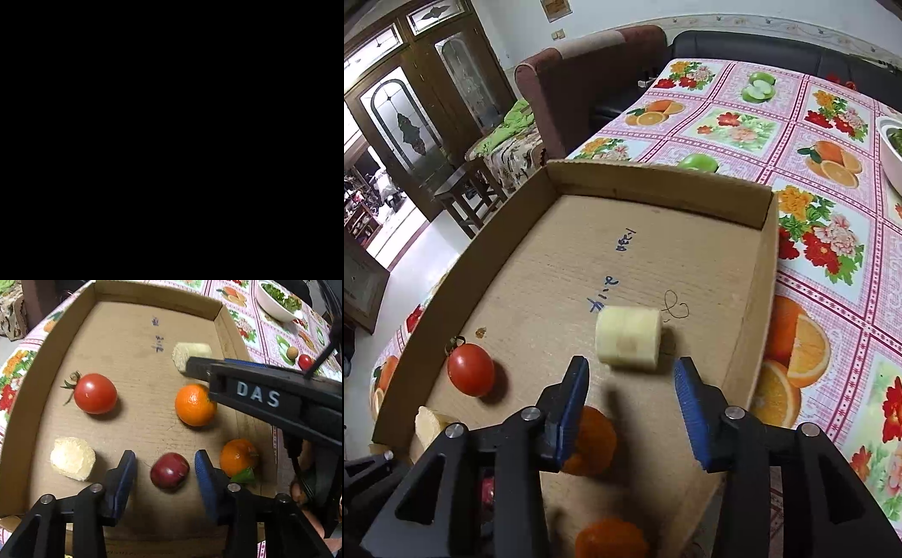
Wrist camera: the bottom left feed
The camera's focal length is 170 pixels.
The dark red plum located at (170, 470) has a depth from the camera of 4.6 inches.
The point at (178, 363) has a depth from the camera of 6.8 inches.
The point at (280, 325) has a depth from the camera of 12.2 inches.
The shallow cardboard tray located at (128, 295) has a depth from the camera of 8.0 inches.
